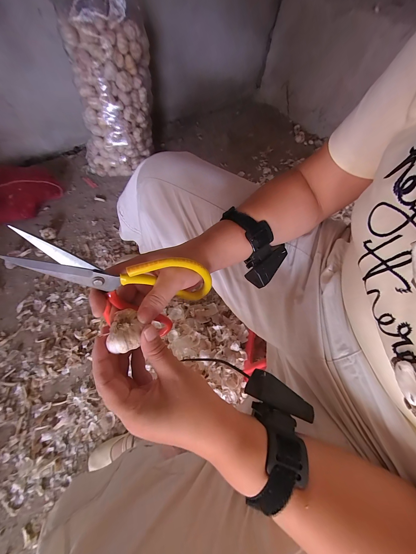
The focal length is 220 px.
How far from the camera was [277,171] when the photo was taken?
1059mm

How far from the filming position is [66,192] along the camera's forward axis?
98.4 centimetres

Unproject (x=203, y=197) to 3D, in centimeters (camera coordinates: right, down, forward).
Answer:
(-0.8, -13.6, 35.5)

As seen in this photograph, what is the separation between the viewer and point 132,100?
79.3cm

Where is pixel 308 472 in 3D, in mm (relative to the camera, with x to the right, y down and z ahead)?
(84, 163, 197)

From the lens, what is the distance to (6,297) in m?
0.773

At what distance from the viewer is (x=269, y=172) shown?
105.1 centimetres

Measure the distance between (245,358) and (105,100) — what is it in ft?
3.302

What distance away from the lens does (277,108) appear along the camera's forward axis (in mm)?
1200

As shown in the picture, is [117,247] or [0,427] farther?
[117,247]

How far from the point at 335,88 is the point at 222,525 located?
1.480 metres

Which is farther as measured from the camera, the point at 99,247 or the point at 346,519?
the point at 99,247

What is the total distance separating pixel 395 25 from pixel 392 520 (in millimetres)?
1412

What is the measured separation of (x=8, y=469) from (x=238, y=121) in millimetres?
1665

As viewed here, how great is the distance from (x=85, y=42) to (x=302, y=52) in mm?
912

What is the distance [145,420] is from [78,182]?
3.880 ft

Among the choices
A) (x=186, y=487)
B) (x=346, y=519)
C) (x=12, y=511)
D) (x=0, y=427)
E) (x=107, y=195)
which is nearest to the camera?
(x=346, y=519)

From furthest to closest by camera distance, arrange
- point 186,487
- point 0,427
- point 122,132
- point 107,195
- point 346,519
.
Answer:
point 107,195 > point 122,132 > point 0,427 > point 186,487 > point 346,519

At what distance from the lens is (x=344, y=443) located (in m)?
0.262

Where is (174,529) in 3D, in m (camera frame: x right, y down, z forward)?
(-0.033, 0.242, 0.227)

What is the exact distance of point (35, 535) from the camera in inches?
21.62

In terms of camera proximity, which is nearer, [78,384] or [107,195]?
[78,384]

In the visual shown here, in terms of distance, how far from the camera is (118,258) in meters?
0.841
